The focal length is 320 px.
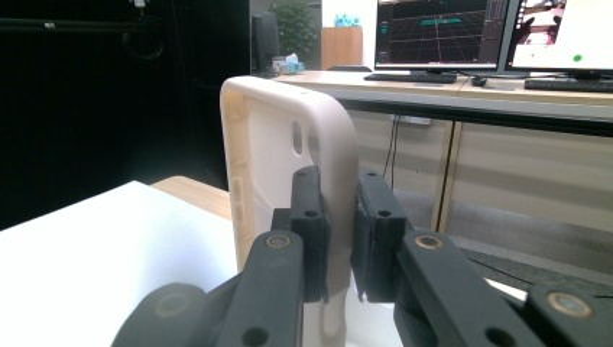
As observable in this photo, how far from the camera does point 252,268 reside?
2.40 inches

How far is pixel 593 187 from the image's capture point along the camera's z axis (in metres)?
1.123

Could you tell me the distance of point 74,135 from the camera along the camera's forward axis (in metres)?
1.313

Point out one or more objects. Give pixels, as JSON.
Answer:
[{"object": "phone case", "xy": [289, 166]}]

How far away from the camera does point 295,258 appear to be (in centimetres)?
6.4

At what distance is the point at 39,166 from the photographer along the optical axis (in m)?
1.235

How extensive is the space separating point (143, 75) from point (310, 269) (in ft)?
5.541

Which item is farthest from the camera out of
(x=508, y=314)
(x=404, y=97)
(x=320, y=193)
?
(x=404, y=97)

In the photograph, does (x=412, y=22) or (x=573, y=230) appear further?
(x=412, y=22)

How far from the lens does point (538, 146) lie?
1.171 m

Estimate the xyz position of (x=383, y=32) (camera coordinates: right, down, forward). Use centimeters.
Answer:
(41.4, -74.6, 166.5)

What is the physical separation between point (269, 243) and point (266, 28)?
229.4 cm

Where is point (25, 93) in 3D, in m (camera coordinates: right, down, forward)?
(-1.032, -0.292, 1.147)

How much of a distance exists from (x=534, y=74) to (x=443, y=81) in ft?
1.305

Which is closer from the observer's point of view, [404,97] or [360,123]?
[404,97]

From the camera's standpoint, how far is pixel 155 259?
0.436 metres

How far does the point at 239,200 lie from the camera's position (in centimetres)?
22.0

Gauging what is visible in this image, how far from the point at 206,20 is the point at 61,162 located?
2.807 feet
